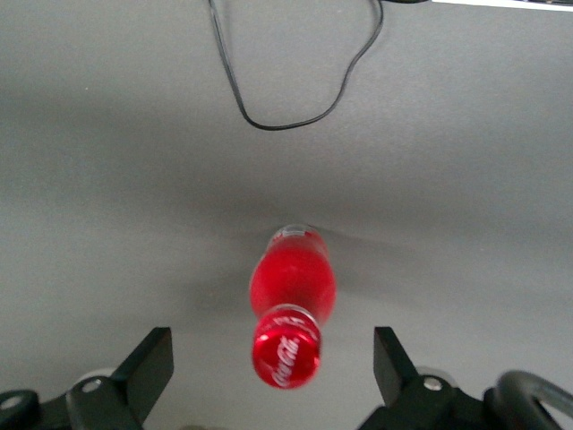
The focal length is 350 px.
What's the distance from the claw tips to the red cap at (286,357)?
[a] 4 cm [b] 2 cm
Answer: [a] 4 cm
